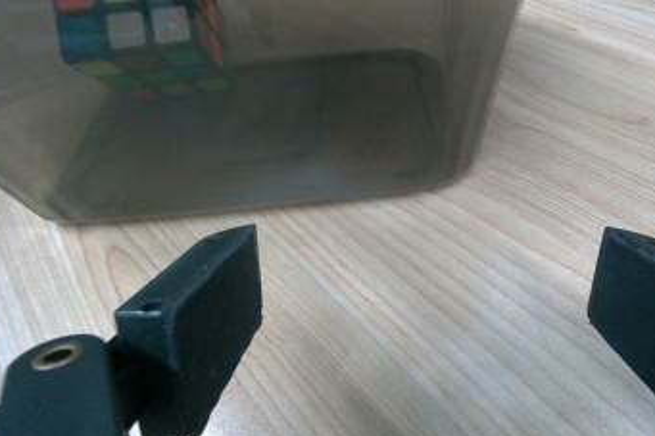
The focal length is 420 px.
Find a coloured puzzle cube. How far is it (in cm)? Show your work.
Pixel: (143, 43)
Endpoints: (62, 49), (221, 49)
Apparent size = 221 - 62 = 159 px
Physical size ≈ 4.2 cm
Distance = focal length × physical size / apparent size = 420 × 4.2 / 159 = 11.1 cm
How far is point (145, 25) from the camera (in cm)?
10.8
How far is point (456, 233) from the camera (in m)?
0.168
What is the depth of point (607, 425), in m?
0.122
